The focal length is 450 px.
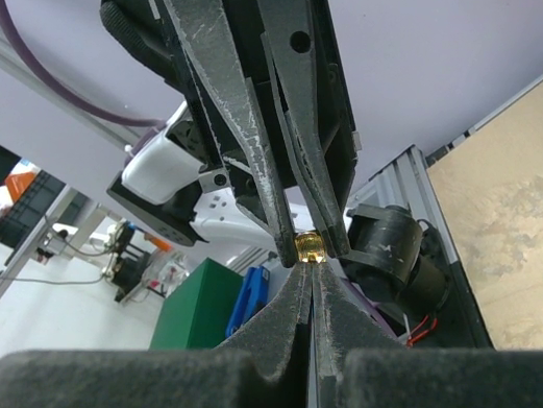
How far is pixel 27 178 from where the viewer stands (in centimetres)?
305.3

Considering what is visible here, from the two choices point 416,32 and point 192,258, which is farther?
point 192,258

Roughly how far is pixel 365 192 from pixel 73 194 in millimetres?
772

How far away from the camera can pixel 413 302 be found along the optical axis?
48.1 centimetres

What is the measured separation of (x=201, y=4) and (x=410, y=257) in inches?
13.38

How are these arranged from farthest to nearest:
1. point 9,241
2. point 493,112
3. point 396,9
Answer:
1. point 9,241
2. point 493,112
3. point 396,9

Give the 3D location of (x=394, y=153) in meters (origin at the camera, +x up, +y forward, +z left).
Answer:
(0.083, 0.743, -0.206)

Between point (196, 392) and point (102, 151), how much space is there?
33.72 inches

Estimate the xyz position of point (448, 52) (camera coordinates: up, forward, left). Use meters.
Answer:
(0.215, 0.628, -0.252)

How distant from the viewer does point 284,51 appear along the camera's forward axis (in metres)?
0.168

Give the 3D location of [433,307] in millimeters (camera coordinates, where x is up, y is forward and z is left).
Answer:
(-116, 487, -181)

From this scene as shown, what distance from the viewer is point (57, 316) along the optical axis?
263.5cm

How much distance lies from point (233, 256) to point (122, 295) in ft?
2.584

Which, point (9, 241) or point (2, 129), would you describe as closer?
point (2, 129)

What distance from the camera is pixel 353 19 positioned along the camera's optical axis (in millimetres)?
611

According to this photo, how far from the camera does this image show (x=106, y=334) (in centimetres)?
273.2

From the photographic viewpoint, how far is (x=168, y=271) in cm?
146.7

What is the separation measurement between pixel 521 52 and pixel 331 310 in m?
0.669

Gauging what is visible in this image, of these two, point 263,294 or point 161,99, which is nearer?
point 161,99

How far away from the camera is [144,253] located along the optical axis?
5.620ft

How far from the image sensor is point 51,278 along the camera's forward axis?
8.980 ft

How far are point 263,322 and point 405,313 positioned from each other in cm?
45.5

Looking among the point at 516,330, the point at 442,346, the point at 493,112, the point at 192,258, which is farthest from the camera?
the point at 192,258
